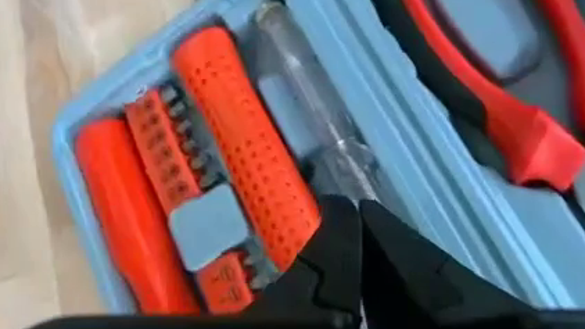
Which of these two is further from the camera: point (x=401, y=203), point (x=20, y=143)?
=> point (x=20, y=143)
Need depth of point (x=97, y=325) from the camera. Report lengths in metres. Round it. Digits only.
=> 0.04
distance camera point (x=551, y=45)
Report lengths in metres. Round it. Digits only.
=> 0.14
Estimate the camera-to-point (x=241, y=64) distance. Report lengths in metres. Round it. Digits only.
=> 0.17
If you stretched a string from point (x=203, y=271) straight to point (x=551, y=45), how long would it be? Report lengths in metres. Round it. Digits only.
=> 0.14
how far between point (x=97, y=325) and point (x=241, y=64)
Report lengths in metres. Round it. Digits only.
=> 0.14
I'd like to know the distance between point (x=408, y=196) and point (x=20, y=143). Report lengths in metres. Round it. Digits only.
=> 0.20
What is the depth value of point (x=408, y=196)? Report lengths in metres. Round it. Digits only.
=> 0.14
